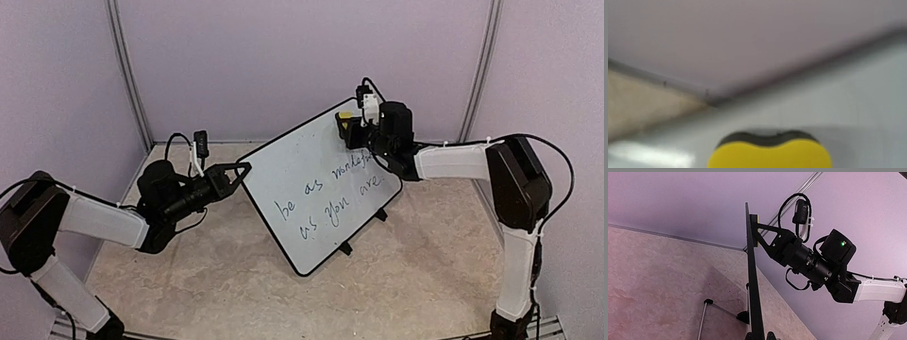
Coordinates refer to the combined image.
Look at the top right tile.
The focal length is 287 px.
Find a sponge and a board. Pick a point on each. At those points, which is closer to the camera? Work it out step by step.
Sponge: pixel (770, 163), depth ≈ 8.0 cm
Board: pixel (878, 101), depth ≈ 10.8 cm
Compare the depths: 8.0 < 10.8
Closer: sponge
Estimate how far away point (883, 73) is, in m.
0.109
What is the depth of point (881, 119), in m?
0.107
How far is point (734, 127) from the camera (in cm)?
10.2
